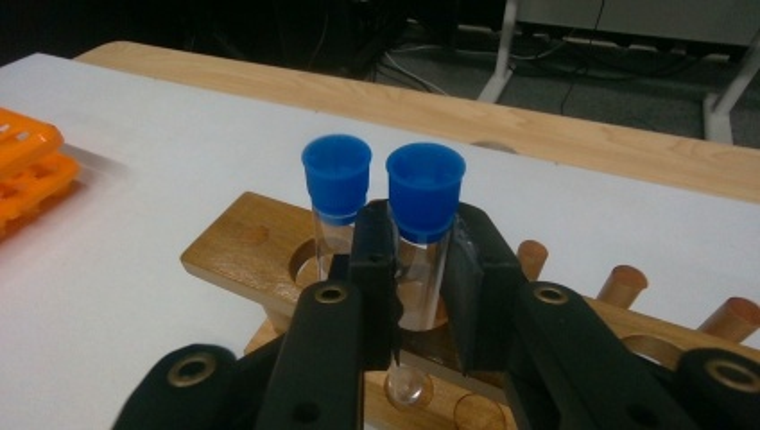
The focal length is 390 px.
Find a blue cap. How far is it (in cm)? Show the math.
Position in the image: (423, 165)
Endpoints: (425, 144), (425, 242)
Size in the image = 242 - 144 = 98 px
True size ≈ 1.9 cm
Depth = focal length · true size / size in the image = 390 · 1.9 / 98 = 7.6 cm
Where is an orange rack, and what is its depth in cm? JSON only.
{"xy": [38, 172], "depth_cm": 26.0}
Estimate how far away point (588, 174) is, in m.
0.27
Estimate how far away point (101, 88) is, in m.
0.40
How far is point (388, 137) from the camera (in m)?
0.31
